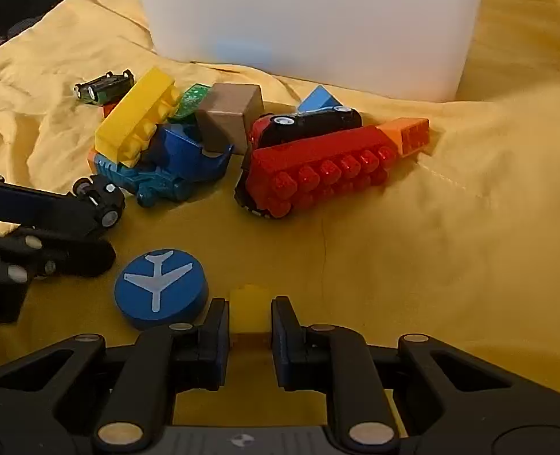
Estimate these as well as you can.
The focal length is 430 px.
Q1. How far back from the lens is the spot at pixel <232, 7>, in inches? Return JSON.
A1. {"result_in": 10.4}

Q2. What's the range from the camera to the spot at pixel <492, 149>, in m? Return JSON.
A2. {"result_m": 0.230}

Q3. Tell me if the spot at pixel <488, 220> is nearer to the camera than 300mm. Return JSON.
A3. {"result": true}

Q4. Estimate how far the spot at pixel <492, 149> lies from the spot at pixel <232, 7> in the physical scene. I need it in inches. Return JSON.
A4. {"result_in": 7.6}

